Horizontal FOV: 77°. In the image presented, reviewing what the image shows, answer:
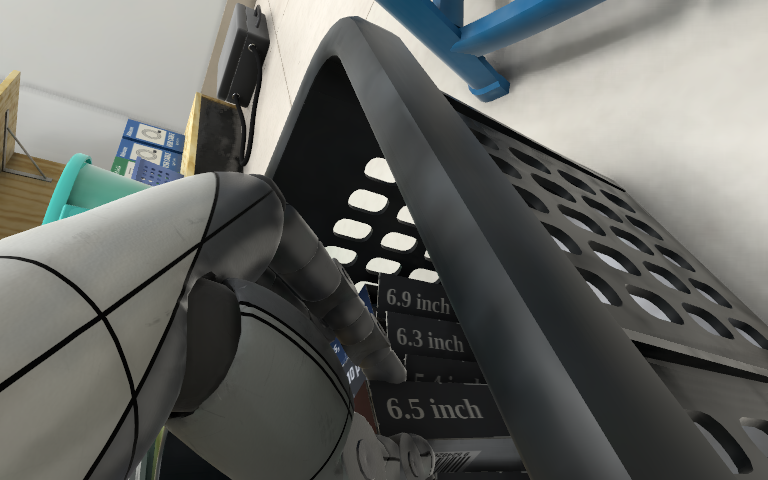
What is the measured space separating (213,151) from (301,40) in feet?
1.318

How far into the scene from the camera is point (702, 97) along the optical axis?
8.60 inches

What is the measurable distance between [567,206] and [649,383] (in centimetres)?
10.6

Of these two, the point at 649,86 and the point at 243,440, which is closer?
the point at 243,440

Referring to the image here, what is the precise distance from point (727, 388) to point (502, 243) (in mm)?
77

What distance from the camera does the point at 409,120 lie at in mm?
111

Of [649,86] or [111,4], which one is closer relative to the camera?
[649,86]

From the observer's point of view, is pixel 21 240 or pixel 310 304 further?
pixel 310 304

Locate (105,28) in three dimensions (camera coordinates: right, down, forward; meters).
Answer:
(-0.937, -0.712, 1.618)

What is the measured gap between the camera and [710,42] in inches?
8.69

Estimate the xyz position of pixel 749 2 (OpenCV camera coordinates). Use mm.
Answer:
(159, -103, 209)

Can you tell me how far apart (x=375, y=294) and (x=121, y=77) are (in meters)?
1.838

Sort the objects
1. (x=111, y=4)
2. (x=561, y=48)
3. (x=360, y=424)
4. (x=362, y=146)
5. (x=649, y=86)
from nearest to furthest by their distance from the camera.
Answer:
(x=360, y=424)
(x=362, y=146)
(x=649, y=86)
(x=561, y=48)
(x=111, y=4)

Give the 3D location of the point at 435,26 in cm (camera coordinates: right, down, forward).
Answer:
(3.2, -13.4, 30.2)

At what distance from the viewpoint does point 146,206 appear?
0.291ft

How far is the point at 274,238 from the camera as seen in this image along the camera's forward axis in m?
0.119

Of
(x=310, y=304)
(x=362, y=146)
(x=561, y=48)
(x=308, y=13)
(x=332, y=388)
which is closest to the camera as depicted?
(x=332, y=388)

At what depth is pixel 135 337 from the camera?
6.6cm

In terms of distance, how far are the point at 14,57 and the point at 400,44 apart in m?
1.985

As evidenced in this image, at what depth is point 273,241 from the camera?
11.8 cm

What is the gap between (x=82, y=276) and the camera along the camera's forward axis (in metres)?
0.065

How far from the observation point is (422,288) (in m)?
0.266

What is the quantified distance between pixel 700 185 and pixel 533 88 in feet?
0.456
